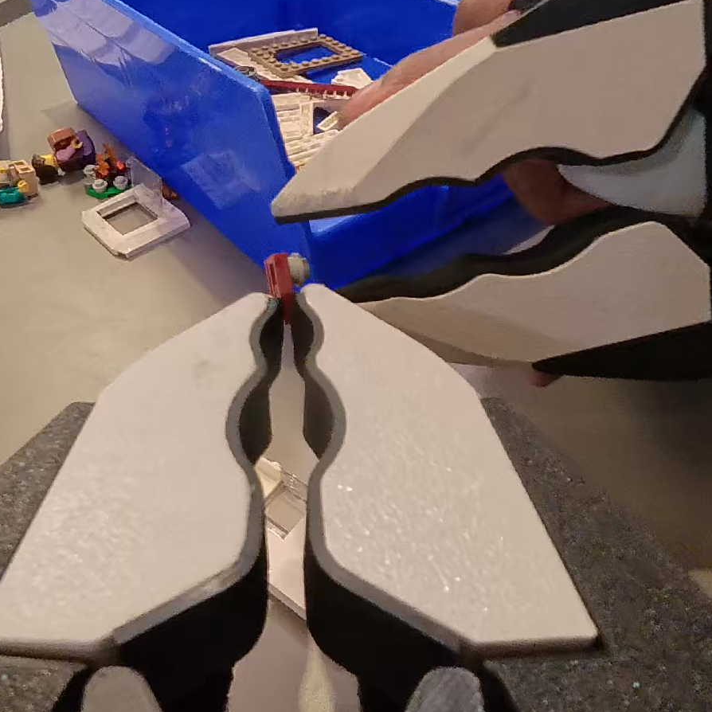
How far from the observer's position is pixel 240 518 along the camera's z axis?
0.076m

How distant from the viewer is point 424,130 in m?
0.133

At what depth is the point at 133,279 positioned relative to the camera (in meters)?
0.289

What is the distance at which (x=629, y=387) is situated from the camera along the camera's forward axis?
0.249m

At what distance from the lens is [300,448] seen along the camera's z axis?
0.227 meters

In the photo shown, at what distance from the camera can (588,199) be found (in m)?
0.191

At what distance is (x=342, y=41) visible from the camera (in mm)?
455

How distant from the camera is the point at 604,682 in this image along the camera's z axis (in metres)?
0.064

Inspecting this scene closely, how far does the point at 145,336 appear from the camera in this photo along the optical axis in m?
0.263
